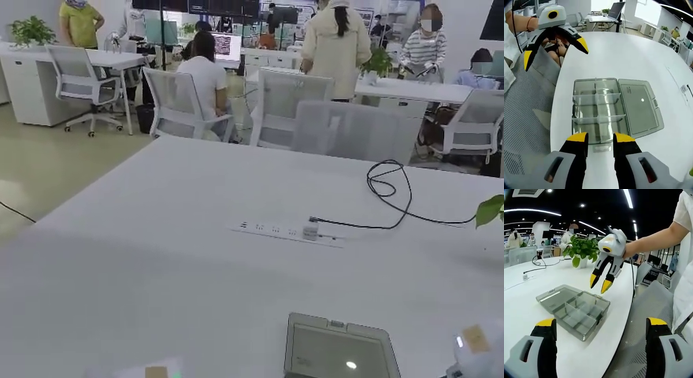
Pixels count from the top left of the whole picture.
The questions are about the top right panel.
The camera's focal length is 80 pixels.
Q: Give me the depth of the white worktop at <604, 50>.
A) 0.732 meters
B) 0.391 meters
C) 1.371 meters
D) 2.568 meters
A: B
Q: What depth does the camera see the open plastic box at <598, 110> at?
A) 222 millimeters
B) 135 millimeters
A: A
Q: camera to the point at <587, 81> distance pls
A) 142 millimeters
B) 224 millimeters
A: B
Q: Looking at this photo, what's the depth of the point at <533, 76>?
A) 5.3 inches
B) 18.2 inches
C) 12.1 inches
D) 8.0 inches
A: D
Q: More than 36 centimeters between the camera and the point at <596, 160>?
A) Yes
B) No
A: B
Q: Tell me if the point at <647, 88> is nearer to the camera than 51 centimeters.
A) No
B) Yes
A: B
